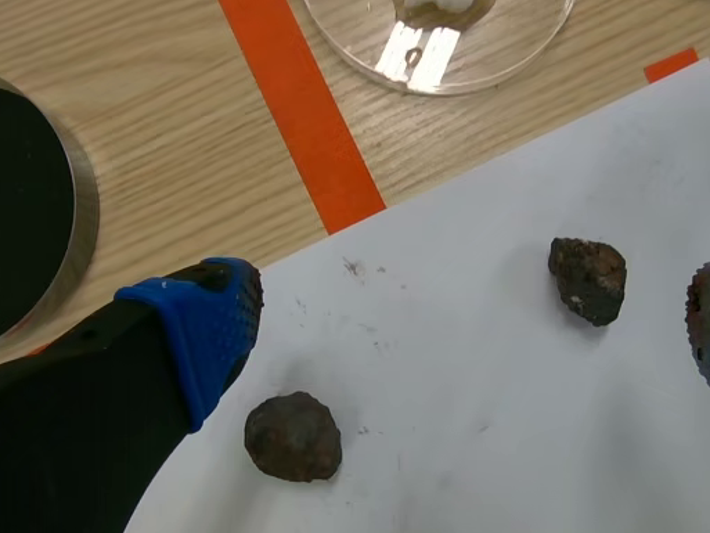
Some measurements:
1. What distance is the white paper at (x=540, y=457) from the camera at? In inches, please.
6.6
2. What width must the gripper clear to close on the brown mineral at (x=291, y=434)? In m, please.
0.026
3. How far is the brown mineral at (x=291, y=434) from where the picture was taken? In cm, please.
14.7
